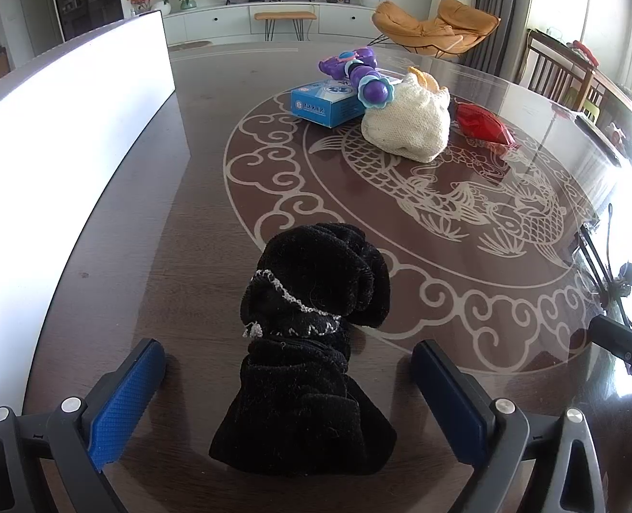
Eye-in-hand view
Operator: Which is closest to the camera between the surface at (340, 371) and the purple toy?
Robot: the surface at (340, 371)
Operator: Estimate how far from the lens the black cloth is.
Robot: 8.6 cm
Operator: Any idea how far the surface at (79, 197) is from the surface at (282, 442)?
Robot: 17.8 cm
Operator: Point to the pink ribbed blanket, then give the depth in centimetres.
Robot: I don't see the pink ribbed blanket anywhere in the frame.
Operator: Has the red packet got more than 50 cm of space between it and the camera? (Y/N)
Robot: N
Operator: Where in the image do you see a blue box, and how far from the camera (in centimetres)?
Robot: (326, 102), 19.7 cm
